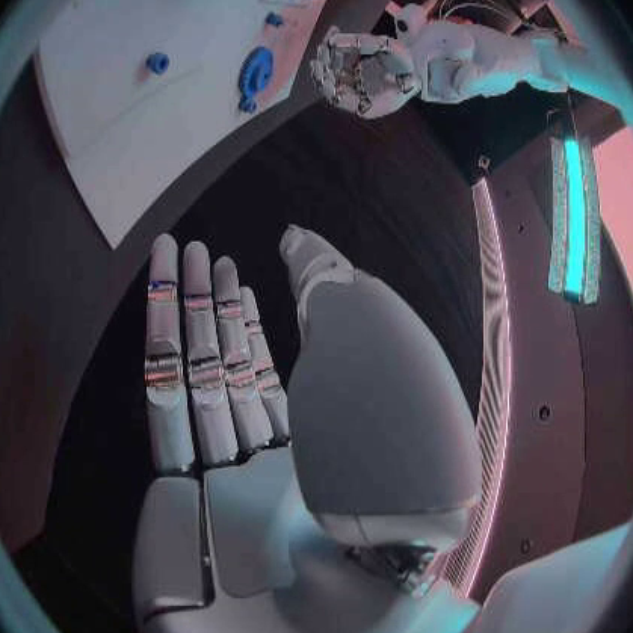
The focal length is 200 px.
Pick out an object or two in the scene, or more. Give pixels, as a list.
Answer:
- board [118,71]

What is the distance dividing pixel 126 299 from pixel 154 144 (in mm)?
174

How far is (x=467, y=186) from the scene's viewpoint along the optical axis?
2093 mm

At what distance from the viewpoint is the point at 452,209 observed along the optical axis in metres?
1.507

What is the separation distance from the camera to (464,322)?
128.6 cm

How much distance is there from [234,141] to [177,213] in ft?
0.522

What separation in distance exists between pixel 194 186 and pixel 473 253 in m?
2.313

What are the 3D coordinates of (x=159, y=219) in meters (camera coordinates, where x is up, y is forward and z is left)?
(0.112, 0.224, 0.220)

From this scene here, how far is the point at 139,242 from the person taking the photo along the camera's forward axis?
0.207 m

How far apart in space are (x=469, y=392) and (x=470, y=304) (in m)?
0.574

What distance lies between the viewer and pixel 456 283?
1284mm

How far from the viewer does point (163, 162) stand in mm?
164

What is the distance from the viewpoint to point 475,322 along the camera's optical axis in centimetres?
143.7

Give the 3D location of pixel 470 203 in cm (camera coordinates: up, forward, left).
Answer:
(116.0, 201.7, -195.8)

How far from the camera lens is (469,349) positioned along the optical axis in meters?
1.291
